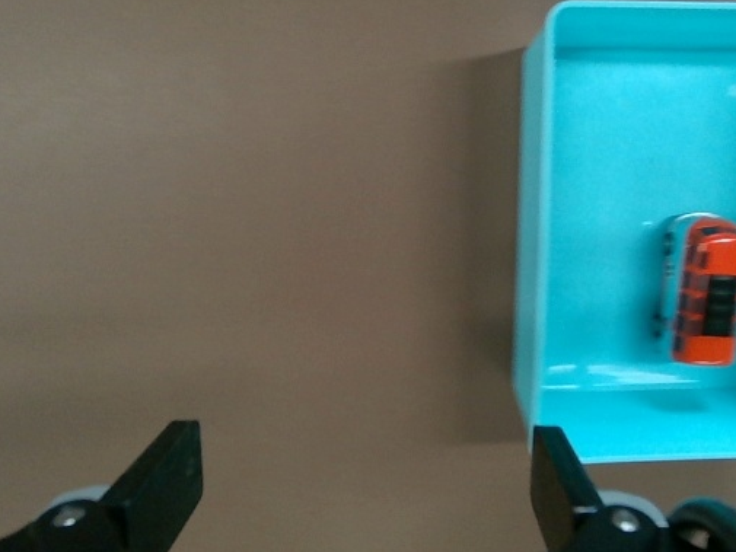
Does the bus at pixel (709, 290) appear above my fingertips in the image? Yes.
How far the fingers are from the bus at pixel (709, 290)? Roughly 34.6 cm.
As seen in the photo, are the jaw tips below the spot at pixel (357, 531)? No.
